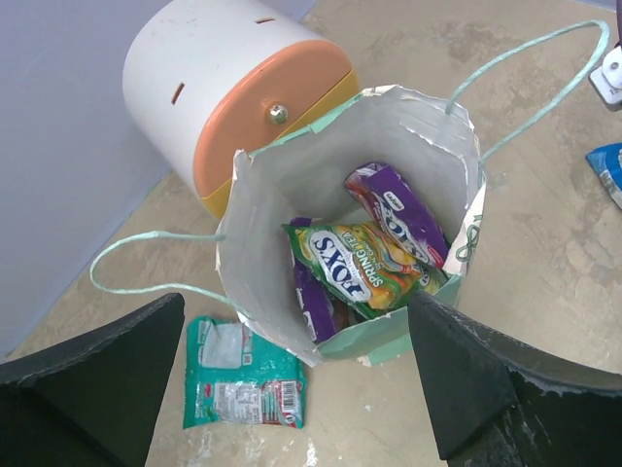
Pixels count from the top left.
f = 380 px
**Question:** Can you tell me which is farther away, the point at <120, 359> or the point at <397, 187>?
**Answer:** The point at <397, 187>.

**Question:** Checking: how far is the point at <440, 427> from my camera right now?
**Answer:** ~11.2 cm.

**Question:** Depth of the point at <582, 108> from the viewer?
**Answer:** ~53.1 cm.

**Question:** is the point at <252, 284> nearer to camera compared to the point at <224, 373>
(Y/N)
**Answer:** Y.

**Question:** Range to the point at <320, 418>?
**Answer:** ~45.6 cm.

